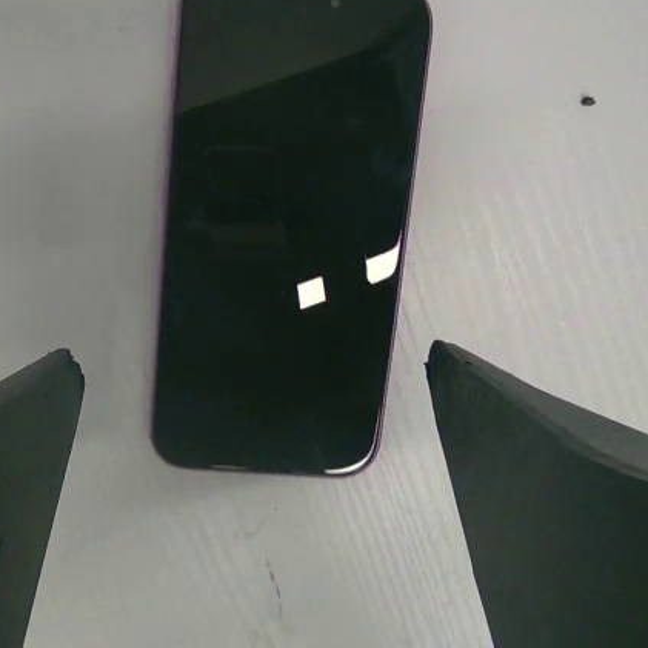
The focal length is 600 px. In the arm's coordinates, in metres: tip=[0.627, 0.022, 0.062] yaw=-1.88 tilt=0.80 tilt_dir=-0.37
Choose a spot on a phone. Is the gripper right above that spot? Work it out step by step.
Phone: at (299, 77)
Spot straight below the gripper: (248, 336)
Offset right in the picture ≈ 0.014 m
Offset up in the picture ≈ 0.074 m
Picture right, in the arm's axes = (cos(yaw), sin(yaw)) = (cos(-1.88), sin(-1.88)) = (-0.304, -0.953)
Picture up, in the arm's axes = (-sin(yaw), cos(yaw)) = (0.953, -0.304)
Move = offset right * picture right + offset up * picture up = 0.014 * (-0.304, -0.953) + 0.074 * (0.953, -0.304) = (0.066, -0.036) m
New position = tip + move = (0.627, 0.022) + (0.066, -0.036) = (0.693, -0.014) m
Distance to move = sqrt(0.066^2 + (-0.036)^2) = 0.075 m
Lined up (within 0.02 m)? 0.075 >= 0.02, so no
